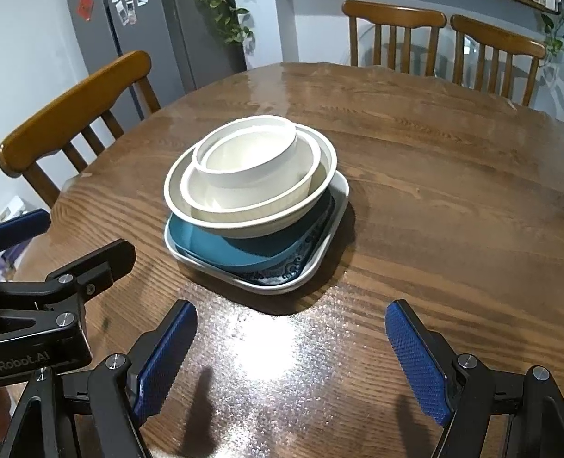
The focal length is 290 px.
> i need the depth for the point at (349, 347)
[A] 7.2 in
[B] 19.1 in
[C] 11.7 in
A
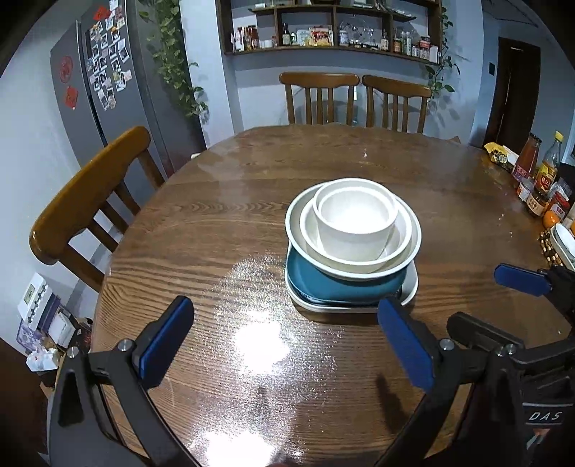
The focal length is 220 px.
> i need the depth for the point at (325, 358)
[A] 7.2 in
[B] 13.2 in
A
